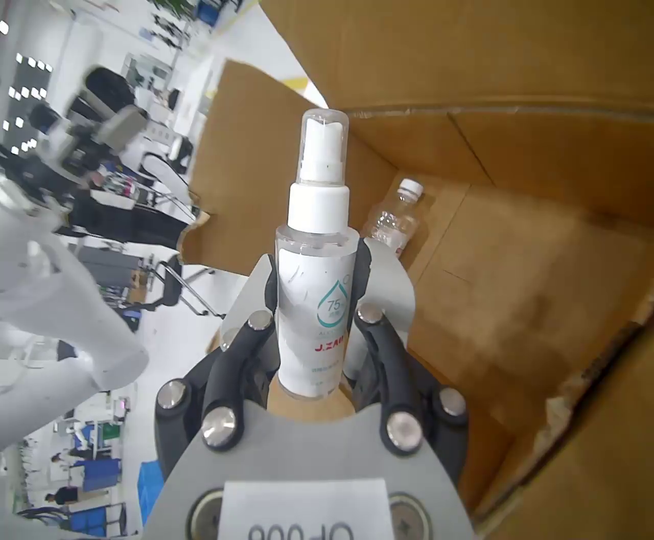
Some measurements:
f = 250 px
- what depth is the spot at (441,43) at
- 13.6 centimetres.
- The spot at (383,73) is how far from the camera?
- 18.5 centimetres.
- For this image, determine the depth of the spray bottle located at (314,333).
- 11.6 centimetres.
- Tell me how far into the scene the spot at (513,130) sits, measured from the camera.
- 15.7 centimetres.
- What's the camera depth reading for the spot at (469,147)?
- 20.8 centimetres.
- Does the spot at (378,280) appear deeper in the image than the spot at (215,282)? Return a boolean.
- False
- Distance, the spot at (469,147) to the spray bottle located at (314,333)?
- 21.6 centimetres.
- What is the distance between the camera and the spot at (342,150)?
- 10.2 centimetres.
